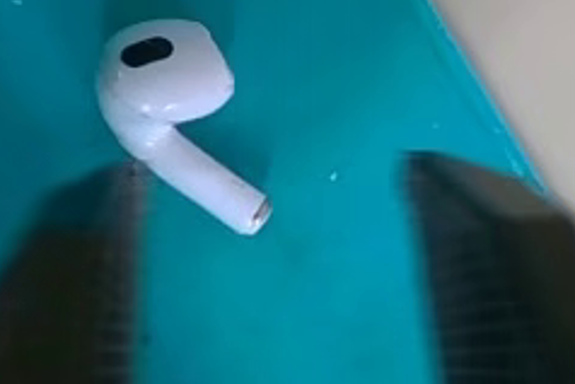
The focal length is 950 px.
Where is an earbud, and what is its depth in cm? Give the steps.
Location: (167, 78)
Endpoints: (147, 22), (199, 203)
Apparent span = sqrt((199 - 147)**2 + (203 - 22)**2) = 188 px
Physical span ~ 2.6 cm
Depth = focal length * physical span / apparent span = 950 * 2.6 / 188 = 13.1 cm
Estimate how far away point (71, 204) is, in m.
0.084
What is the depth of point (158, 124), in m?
0.130
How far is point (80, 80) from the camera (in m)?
0.144
